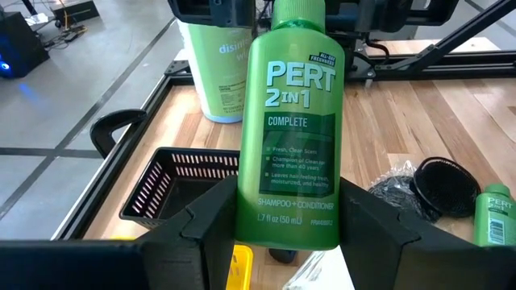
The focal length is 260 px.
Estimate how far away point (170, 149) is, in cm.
36.1
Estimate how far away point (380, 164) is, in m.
0.377
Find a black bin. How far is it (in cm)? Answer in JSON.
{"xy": [185, 181], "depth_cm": 38.5}
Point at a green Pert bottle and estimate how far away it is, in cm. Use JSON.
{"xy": [293, 121], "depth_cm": 8.8}
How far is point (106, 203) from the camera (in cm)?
37.2
